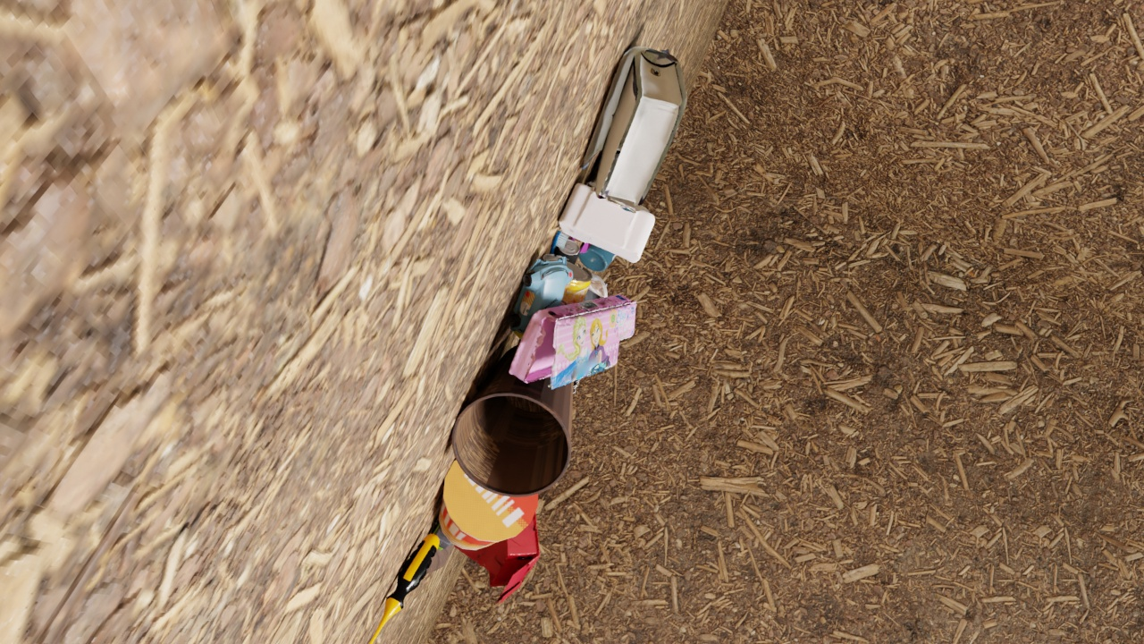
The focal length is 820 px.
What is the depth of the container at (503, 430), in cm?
97.1
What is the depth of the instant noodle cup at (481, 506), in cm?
110.4
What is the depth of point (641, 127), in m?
0.894
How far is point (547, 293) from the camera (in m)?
0.965
